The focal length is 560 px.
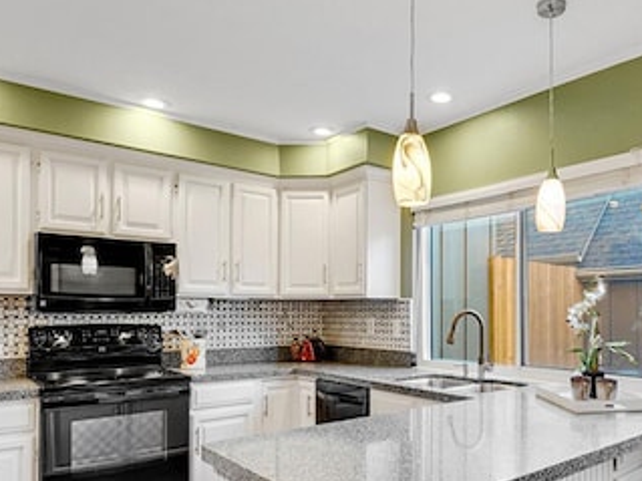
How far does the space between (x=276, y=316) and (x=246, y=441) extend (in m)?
2.97

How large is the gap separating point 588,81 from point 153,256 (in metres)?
2.79

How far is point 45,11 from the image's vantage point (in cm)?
274

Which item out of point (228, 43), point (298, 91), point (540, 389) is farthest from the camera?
point (298, 91)

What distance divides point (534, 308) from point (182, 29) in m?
2.33

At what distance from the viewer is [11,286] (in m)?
3.44

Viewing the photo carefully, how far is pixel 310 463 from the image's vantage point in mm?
1415

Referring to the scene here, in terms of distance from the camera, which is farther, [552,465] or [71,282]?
[71,282]

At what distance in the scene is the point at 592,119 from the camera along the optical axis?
270cm

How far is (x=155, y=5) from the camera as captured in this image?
8.53ft

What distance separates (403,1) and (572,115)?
3.69 feet

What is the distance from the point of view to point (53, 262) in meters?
3.53

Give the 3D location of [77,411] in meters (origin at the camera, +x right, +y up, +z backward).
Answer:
(-1.23, -0.92, -3.17)

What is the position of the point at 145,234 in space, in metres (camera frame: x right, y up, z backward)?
(-1.05, 0.01, -3.84)

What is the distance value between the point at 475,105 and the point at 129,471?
114 inches

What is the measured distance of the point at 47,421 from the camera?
3.11 m

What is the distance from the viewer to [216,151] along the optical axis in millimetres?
4129

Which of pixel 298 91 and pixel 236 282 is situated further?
pixel 236 282

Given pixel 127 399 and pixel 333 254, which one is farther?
pixel 333 254

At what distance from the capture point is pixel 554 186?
83.3 inches

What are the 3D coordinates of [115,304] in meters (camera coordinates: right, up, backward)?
(-1.19, -0.42, -3.69)

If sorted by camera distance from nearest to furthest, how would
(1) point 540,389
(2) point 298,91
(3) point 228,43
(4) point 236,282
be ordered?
(1) point 540,389 < (3) point 228,43 < (2) point 298,91 < (4) point 236,282

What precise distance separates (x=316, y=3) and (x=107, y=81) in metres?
1.54
